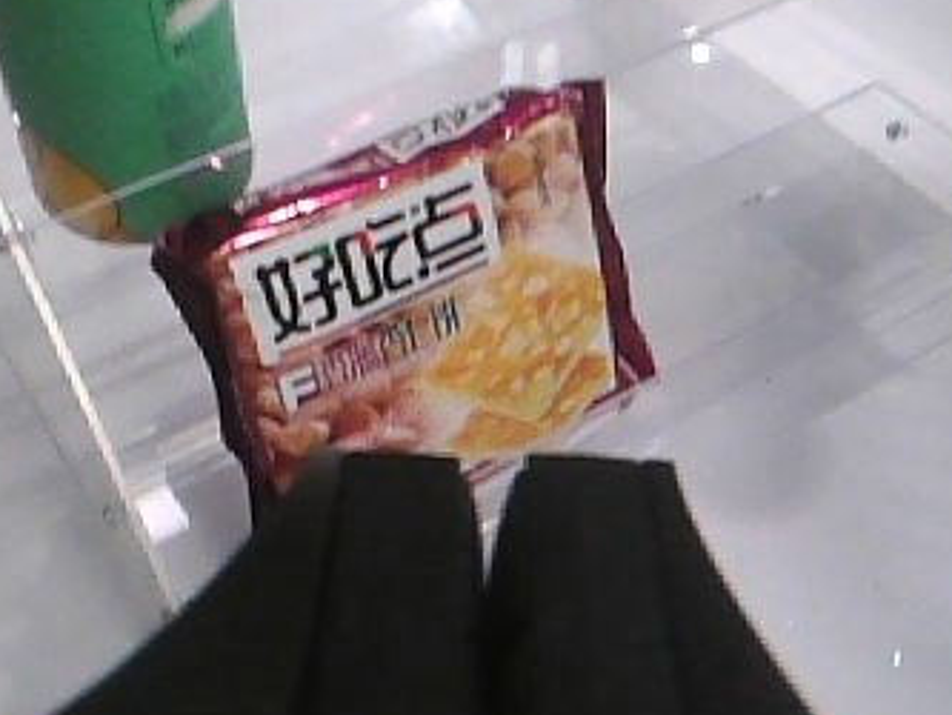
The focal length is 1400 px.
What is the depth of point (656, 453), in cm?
48.1
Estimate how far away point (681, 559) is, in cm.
10.0
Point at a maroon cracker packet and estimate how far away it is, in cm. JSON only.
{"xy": [413, 298], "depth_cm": 40.5}
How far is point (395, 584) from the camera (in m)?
0.095
